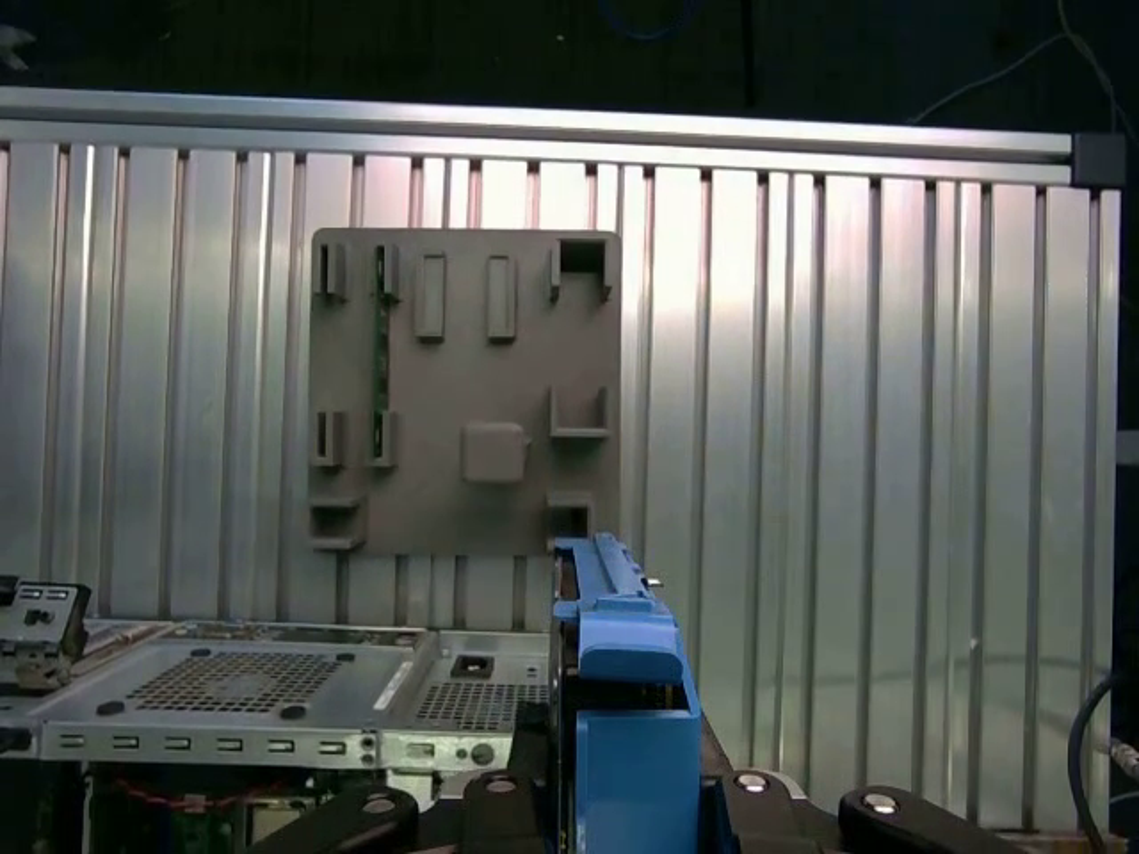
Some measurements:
1. Does the grey plastic stand measure wider than 400 millimeters across?
Nope
